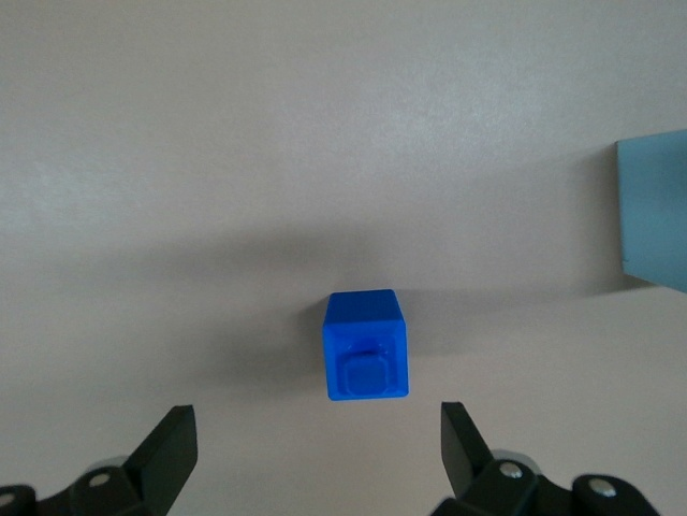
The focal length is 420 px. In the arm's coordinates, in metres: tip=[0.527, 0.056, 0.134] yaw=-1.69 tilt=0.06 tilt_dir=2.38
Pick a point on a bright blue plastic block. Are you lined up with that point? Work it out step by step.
Bright blue plastic block: pixel (363, 330)
Where the gripper would land: (335, 334)
Offset right in the image ≈ 0.015 m
Offset up in the image ≈ 0.002 m
Image right, in the arm's axes = (cos(yaw), sin(yaw)) = (cos(-1.69), sin(-1.69)) = (-0.119, -0.993)
Image up, in the arm's axes = (-sin(yaw), cos(yaw)) = (0.993, -0.119)
Move = offset right × image right + offset up × image up = 0.015 × (-0.119, -0.993) + 0.002 × (0.993, -0.119) = (0.000, -0.015) m
New position = tip + move = (0.527, 0.056) + (0.000, -0.015) = (0.527, 0.041) m
Length of the move = √(0.000² + (-0.015)²) = 0.015 m
Lined up (within 0.02 m)? 0.015 < 0.02, so yes
